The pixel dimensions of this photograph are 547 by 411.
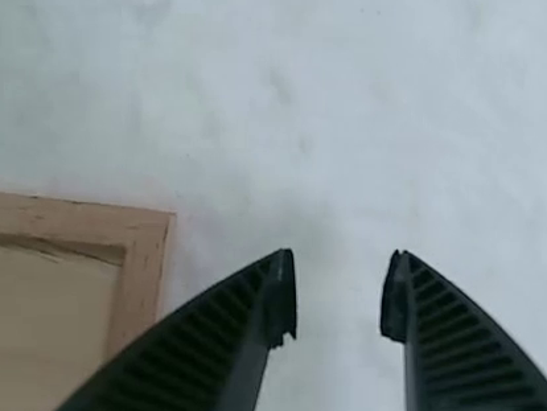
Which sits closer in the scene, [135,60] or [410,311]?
[410,311]

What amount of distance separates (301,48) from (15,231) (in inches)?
3.30

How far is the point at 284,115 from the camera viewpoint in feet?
0.495

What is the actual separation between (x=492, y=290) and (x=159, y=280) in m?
0.083

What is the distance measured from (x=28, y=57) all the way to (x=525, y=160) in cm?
12.8

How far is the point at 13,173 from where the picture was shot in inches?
6.05

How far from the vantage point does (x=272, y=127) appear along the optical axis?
0.496 ft

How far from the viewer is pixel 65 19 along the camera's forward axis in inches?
6.05

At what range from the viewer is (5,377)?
0.504ft

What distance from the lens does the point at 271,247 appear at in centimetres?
15.2

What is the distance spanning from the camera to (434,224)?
14.9 cm

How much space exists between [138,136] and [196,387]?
0.258ft

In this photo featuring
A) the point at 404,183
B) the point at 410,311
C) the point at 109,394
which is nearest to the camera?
the point at 109,394

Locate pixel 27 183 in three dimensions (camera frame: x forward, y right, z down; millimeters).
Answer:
(153, -60, -6)

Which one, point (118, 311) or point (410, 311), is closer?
point (410, 311)

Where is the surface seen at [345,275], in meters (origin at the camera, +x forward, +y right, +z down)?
(0.151, 0.018, 0.018)

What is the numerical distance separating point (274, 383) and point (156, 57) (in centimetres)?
8.7

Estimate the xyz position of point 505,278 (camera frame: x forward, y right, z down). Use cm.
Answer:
(14.8, 5.9, 1.9)

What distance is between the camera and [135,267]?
0.151 m

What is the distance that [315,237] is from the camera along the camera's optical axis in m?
0.151

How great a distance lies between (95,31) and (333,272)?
0.086 metres

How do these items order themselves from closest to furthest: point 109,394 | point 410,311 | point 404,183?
point 109,394
point 410,311
point 404,183
